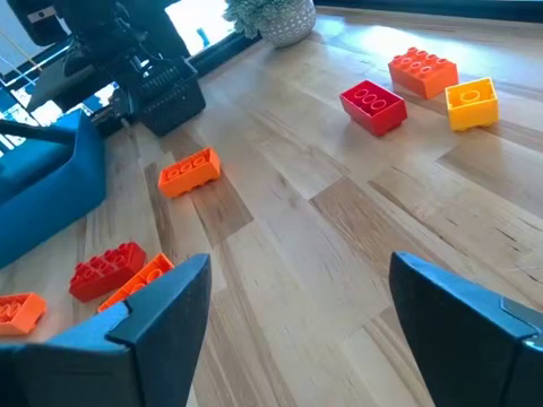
The point at (x=316, y=19) sits 58 cm from the camera.
The point at (x=275, y=149) lies at roughly 38 cm from the camera.
The photo places the point at (x=369, y=367) at a depth of 19 cm.
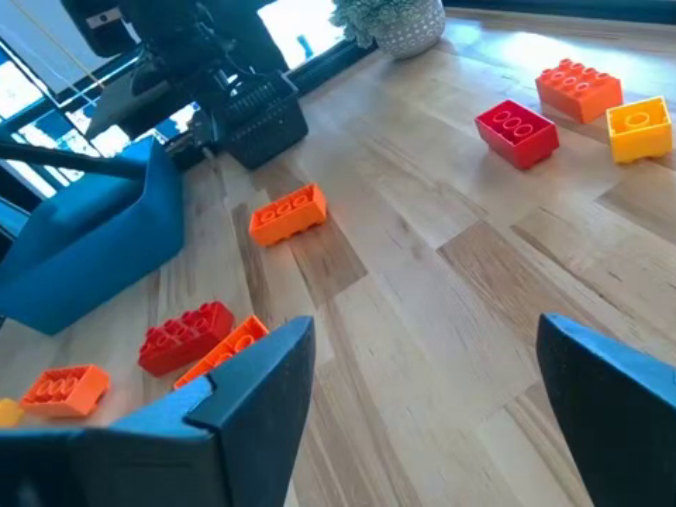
The point at (x=252, y=104) sits 54 cm from the camera.
The point at (x=403, y=430) lies at roughly 22 cm from the camera.
The photo places the point at (x=72, y=85) at a depth of 283 cm.
